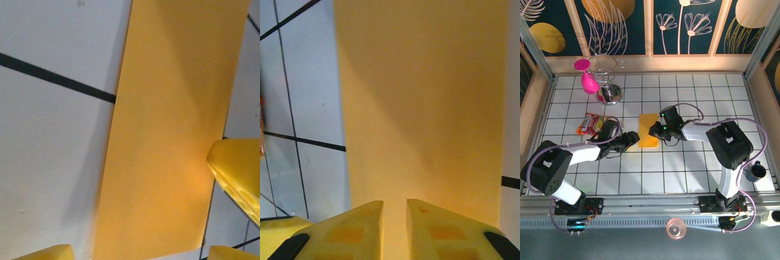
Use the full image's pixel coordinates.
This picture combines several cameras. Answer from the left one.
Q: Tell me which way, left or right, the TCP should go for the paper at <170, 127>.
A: Looks like right.
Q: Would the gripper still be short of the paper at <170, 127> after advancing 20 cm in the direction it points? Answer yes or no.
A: No.
